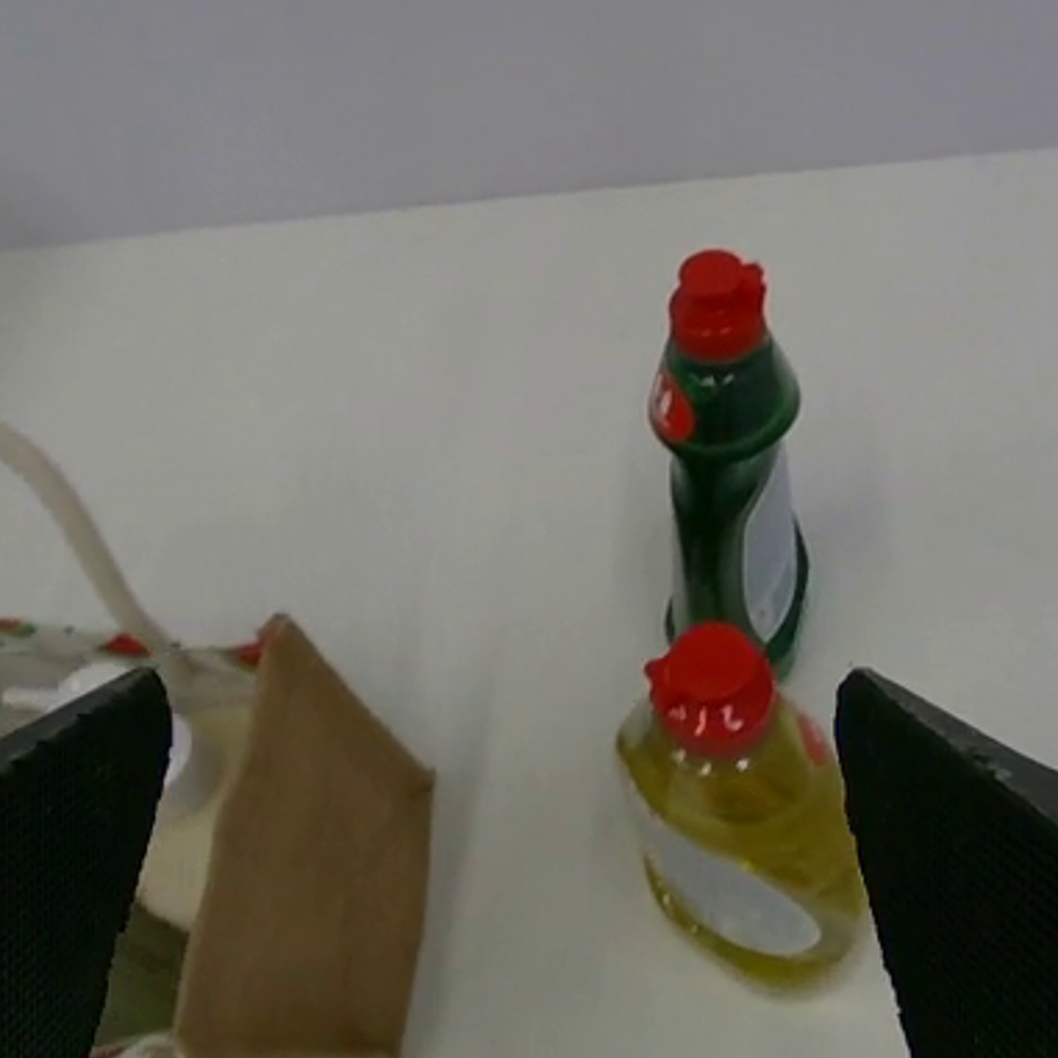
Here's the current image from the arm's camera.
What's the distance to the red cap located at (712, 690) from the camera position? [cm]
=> approximately 25.4 centimeters
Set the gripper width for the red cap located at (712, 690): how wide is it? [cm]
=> approximately 2.9 centimeters
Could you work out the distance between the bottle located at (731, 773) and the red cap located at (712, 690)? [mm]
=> approximately 31 millimeters
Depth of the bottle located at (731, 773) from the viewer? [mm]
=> approximately 272 millimeters
